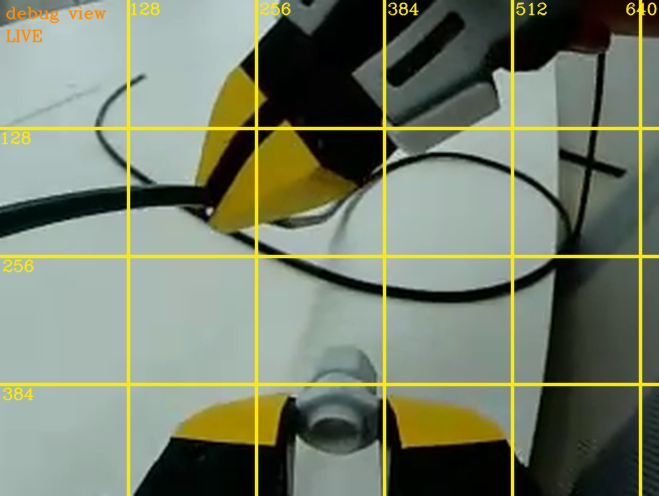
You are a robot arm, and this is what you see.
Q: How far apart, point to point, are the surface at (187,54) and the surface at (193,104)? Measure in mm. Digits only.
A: 232
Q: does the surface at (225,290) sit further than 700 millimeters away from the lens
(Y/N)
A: N.
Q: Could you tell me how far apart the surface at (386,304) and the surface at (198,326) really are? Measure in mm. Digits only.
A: 120
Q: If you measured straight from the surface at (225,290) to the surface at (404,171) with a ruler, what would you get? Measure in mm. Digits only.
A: 231
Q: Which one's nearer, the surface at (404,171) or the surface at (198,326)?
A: surface at (198,326)
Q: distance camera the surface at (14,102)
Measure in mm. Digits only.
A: 516
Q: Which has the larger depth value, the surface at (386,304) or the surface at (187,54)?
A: surface at (187,54)
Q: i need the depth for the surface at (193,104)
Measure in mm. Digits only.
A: 540
